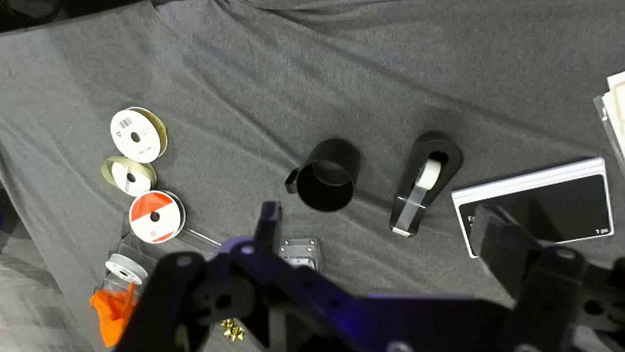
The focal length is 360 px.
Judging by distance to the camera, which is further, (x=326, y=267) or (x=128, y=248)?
(x=128, y=248)

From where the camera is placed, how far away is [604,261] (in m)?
0.56

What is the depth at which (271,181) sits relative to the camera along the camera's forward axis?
2.089ft

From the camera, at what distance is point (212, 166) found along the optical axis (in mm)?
653

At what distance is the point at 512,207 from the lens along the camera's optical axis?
0.54 m

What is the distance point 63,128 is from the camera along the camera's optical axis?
0.69 m

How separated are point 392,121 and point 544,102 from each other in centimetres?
20.1

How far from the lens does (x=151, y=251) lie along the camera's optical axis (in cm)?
78.3

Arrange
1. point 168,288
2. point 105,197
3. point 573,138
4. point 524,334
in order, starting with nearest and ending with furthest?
point 524,334 < point 168,288 < point 573,138 < point 105,197

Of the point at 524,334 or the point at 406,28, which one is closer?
the point at 524,334

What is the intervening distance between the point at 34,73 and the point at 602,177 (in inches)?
36.92

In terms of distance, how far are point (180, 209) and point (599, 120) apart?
27.25 inches

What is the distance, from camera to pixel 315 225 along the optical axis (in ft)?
2.16

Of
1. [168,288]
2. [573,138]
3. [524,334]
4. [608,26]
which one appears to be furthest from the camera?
[573,138]

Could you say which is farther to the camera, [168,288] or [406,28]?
[406,28]

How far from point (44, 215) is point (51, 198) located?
0.07 meters

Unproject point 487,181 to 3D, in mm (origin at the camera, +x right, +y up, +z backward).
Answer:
(265, -5, -548)

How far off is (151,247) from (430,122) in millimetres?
626

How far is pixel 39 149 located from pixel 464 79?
80.2 cm

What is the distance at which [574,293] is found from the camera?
89 mm

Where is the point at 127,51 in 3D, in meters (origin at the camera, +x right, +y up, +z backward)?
(-0.305, 0.208, -0.589)

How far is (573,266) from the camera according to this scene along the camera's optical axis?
10.8cm

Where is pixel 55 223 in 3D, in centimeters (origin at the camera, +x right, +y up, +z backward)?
(-59.0, -10.4, -82.0)
